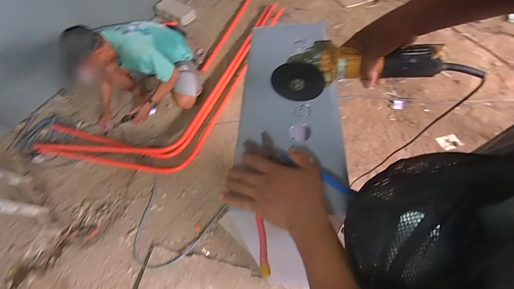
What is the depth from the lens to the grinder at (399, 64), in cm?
48.2
